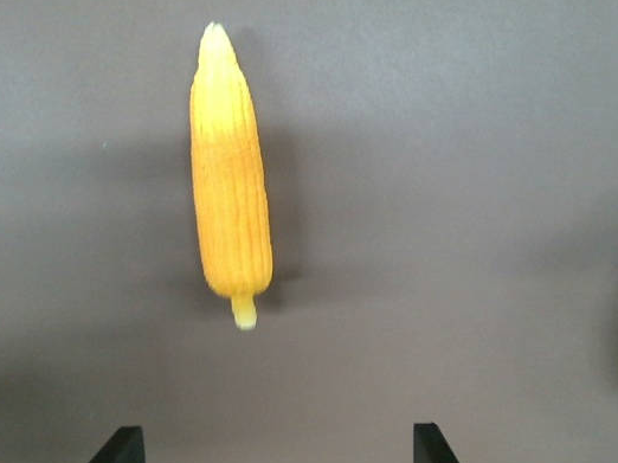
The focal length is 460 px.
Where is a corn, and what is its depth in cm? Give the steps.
Position in the image: (227, 164)
Opposite edges: (212, 24), (244, 329)
Span in pixels = √((244 − 212)² + (329 − 24)²) = 307 px
Real span ≈ 21.4 cm
Distance = focal length × real span ÷ span in pixels = 460 × 21.4 ÷ 307 = 32.1 cm
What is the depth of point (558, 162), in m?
0.325
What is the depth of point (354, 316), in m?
0.367
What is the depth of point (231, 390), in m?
0.392
